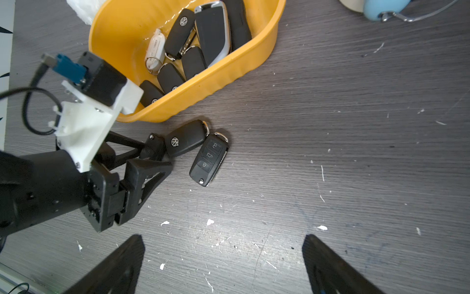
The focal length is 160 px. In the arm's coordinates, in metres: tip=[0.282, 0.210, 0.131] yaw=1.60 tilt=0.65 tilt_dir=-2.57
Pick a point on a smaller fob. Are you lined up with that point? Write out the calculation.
Smaller fob: at (154, 146)
Where the gripper would land if lowered straight down: (264, 198)
Gap right in the image ≈ -0.152 m
Gap up in the image ≈ 0.062 m
Image right, in the arm's axes = (cos(yaw), sin(yaw)) = (cos(1.60), sin(1.60)) = (-0.029, 1.000)
Image up, in the arm's axes = (-sin(yaw), cos(yaw)) = (-1.000, -0.029)
Move = gap right × image right + gap up × image up = -0.152 × (-0.029, 1.000) + 0.062 × (-1.000, -0.029) = (-0.058, -0.154) m
Goal = tip + move = (0.282, 0.210) + (-0.058, -0.154) = (0.224, 0.056) m
Distance to move = √((-0.058)² + (-0.154)²) = 0.165 m
Lined up (within 0.02 m)? 0.165 ≥ 0.02, so no
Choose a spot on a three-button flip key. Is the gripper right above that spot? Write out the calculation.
Three-button flip key: at (208, 159)
Where the gripper would land if lowered straight down: (264, 198)
Gap right in the image ≈ -0.067 m
Gap up in the image ≈ 0.045 m
Image right, in the arm's axes = (cos(yaw), sin(yaw)) = (cos(1.60), sin(1.60)) = (-0.029, 1.000)
Image up, in the arm's axes = (-sin(yaw), cos(yaw)) = (-1.000, -0.029)
Move = gap right × image right + gap up × image up = -0.067 × (-0.029, 1.000) + 0.045 × (-1.000, -0.029) = (-0.043, -0.068) m
Goal = tip + move = (0.282, 0.210) + (-0.043, -0.068) = (0.239, 0.142) m
Distance to move = √((-0.043)² + (-0.068)²) = 0.080 m
Lined up (within 0.02 m)? 0.080 ≥ 0.02, so no
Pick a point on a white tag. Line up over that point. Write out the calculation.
White tag: at (155, 51)
Where the gripper would land if lowered straight down: (264, 198)
Gap right in the image ≈ -0.154 m
Gap up in the image ≈ 0.197 m
Image right, in the arm's axes = (cos(yaw), sin(yaw)) = (cos(1.60), sin(1.60)) = (-0.029, 1.000)
Image up, in the arm's axes = (-sin(yaw), cos(yaw)) = (-1.000, -0.029)
Move = gap right × image right + gap up × image up = -0.154 × (-0.029, 1.000) + 0.197 × (-1.000, -0.029) = (-0.193, -0.160) m
Goal = tip + move = (0.282, 0.210) + (-0.193, -0.160) = (0.089, 0.050) m
Distance to move = √((-0.193)² + (-0.160)²) = 0.251 m
Lined up before moving (within 0.02 m)? 0.251 ≥ 0.02, so no
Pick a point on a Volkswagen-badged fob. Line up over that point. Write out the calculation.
Volkswagen-badged fob: at (185, 138)
Where the gripper would land if lowered straight down: (264, 198)
Gap right in the image ≈ -0.103 m
Gap up in the image ≈ 0.072 m
Image right, in the arm's axes = (cos(yaw), sin(yaw)) = (cos(1.60), sin(1.60)) = (-0.029, 1.000)
Image up, in the arm's axes = (-sin(yaw), cos(yaw)) = (-1.000, -0.029)
Move = gap right × image right + gap up × image up = -0.103 × (-0.029, 1.000) + 0.072 × (-1.000, -0.029) = (-0.069, -0.105) m
Goal = tip + move = (0.282, 0.210) + (-0.069, -0.105) = (0.213, 0.105) m
Distance to move = √((-0.069)² + (-0.105)²) = 0.126 m
Lined up before moving (within 0.02 m)? 0.126 ≥ 0.02, so no
